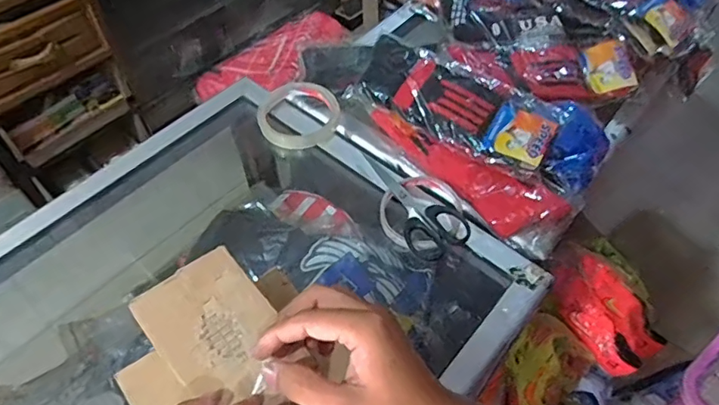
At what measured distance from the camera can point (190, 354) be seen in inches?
14.65

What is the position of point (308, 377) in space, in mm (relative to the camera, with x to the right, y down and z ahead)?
(-32, 111, 329)

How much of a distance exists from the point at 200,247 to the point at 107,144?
4.345 feet

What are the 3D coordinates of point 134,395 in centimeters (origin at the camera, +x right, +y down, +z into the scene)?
(-18.5, 15.9, 43.5)

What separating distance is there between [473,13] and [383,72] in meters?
0.181

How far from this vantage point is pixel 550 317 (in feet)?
3.851

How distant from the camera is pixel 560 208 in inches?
21.62

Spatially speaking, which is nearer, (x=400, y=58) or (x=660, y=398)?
(x=400, y=58)

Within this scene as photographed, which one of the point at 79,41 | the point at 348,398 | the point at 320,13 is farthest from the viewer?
the point at 320,13

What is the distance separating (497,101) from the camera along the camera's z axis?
0.599 m

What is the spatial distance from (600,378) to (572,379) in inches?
5.81

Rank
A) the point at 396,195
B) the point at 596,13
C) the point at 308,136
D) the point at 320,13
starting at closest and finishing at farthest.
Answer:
the point at 396,195
the point at 308,136
the point at 596,13
the point at 320,13

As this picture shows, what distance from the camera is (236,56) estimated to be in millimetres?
2011

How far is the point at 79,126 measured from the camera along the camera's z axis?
165.4cm

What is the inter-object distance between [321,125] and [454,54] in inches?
7.45

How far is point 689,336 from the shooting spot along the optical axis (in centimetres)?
147.4

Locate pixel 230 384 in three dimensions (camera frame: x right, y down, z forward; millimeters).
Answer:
(-87, 125, 358)

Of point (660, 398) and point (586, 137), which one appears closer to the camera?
point (586, 137)

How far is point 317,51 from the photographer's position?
0.682 metres

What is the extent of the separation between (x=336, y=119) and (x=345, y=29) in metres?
1.856

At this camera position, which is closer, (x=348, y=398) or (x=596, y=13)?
(x=348, y=398)

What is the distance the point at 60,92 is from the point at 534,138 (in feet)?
4.885

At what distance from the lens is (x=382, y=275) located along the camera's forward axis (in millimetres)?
560
